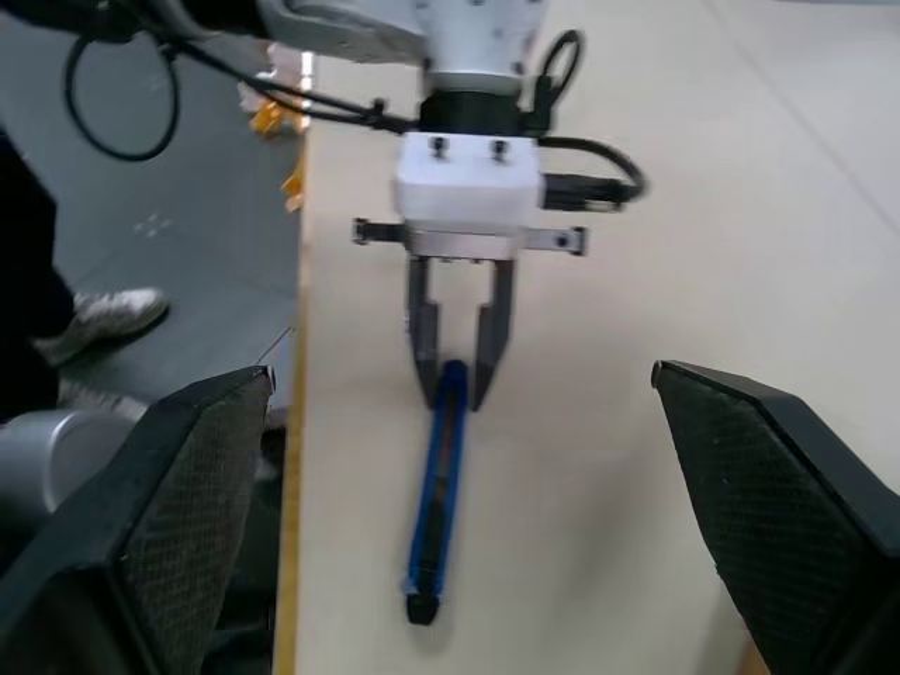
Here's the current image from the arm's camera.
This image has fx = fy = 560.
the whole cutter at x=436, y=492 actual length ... 11.6cm
